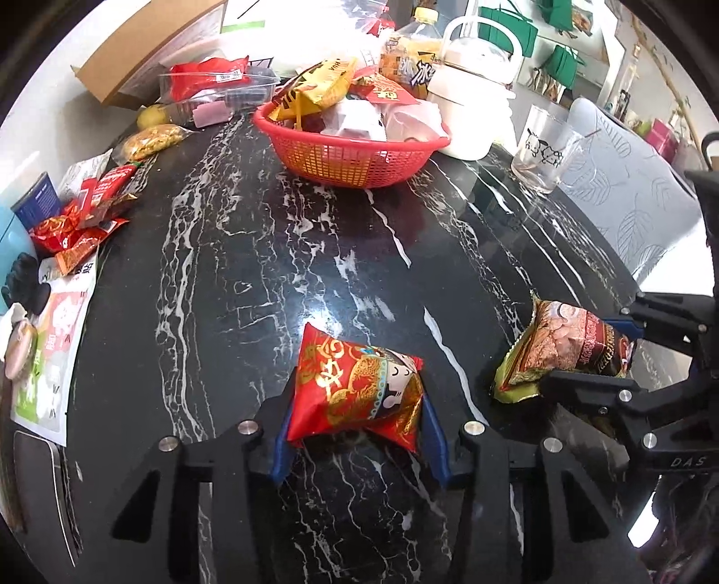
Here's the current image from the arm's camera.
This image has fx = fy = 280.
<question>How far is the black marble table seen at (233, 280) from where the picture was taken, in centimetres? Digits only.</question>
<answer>15.5</answer>
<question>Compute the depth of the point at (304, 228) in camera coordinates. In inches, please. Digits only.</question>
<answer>7.4</answer>
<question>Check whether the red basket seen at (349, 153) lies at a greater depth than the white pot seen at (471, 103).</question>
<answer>No.</answer>
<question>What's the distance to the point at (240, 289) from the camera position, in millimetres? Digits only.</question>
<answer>152</answer>
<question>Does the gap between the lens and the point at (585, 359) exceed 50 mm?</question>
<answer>Yes.</answer>
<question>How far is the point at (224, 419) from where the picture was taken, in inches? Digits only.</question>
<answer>4.3</answer>
